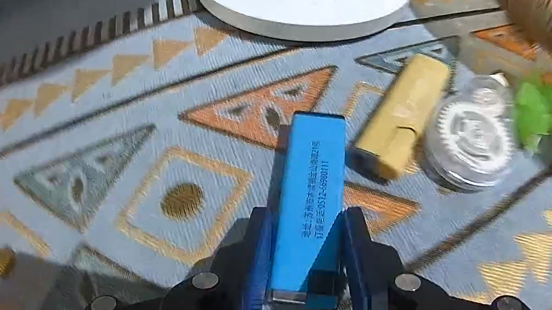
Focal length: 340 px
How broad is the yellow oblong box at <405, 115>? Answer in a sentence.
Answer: Measured across, the yellow oblong box at <405, 115> comes to 2.4 centimetres.
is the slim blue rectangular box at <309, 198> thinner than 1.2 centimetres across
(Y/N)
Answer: N
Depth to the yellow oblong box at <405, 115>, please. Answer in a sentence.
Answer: Looking through the camera, the yellow oblong box at <405, 115> is about 15.2 centimetres away.
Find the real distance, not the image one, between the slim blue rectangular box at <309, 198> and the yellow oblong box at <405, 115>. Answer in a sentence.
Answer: Going straight from the slim blue rectangular box at <309, 198> to the yellow oblong box at <405, 115> covers 6.2 centimetres.
